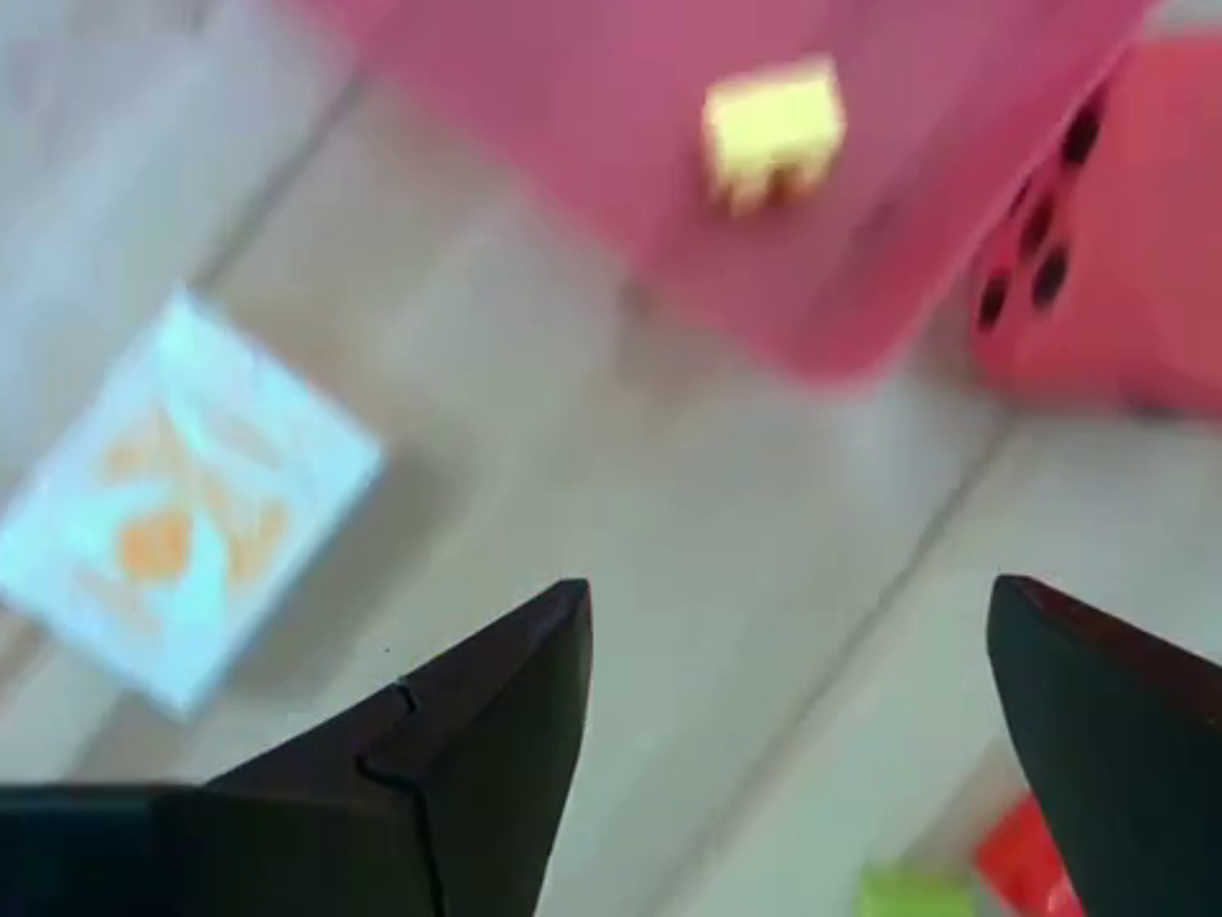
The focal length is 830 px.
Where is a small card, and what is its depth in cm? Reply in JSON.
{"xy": [176, 497], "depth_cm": 21.6}
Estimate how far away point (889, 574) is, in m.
0.25
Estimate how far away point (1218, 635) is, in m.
0.26
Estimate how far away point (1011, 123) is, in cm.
24.3
